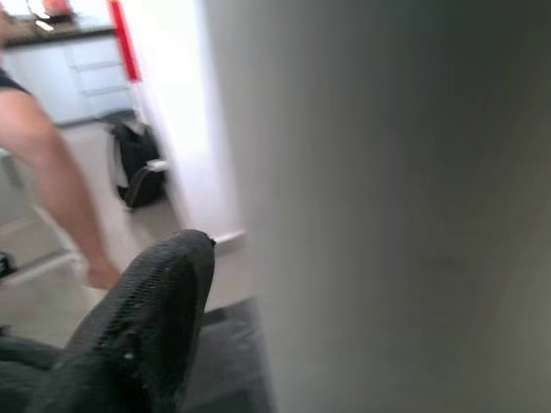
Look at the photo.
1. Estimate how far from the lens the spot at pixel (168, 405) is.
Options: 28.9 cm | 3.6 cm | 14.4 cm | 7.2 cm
7.2 cm
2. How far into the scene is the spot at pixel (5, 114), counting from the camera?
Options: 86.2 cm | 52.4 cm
86.2 cm
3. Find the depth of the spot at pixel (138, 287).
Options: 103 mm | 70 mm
70 mm
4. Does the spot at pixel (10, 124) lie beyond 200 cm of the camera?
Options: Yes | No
No
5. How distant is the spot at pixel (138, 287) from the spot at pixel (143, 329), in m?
0.008 m
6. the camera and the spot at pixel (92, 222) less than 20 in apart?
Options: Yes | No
No
